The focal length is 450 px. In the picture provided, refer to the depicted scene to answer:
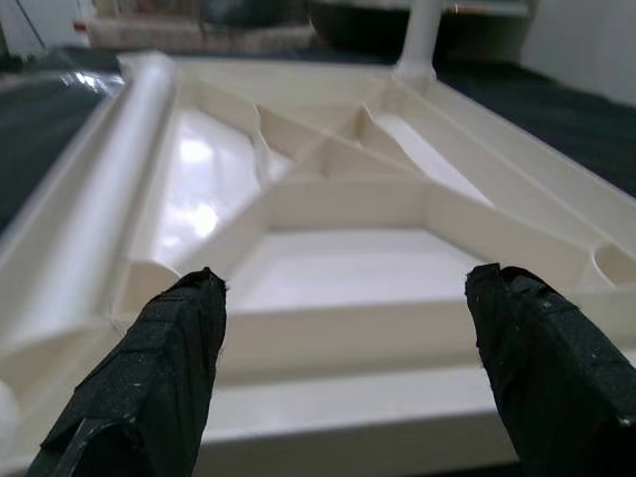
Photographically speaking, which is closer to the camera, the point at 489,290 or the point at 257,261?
the point at 489,290

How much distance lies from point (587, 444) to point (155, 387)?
0.205 ft

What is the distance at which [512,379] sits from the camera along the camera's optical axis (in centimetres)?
8.3

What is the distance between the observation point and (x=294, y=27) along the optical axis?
3.360 ft

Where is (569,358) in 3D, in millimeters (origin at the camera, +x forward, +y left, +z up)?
(68, -38, -18)

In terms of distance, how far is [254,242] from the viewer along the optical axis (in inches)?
9.21

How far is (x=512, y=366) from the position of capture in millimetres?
83

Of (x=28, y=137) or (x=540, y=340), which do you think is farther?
(x=28, y=137)

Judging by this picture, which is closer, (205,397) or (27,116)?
(205,397)

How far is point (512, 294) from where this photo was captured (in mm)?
85

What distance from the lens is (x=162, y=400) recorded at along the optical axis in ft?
0.220

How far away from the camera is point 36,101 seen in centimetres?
45.9

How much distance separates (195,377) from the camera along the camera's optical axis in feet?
0.268

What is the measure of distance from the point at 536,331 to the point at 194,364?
0.059 m

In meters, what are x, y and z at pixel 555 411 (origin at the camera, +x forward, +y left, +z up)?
(0.072, -0.037, -0.027)

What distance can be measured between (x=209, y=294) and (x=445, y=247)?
0.594 ft

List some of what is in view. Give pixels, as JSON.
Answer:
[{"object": "white tube", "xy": [96, 196]}]

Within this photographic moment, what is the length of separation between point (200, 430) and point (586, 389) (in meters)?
0.064
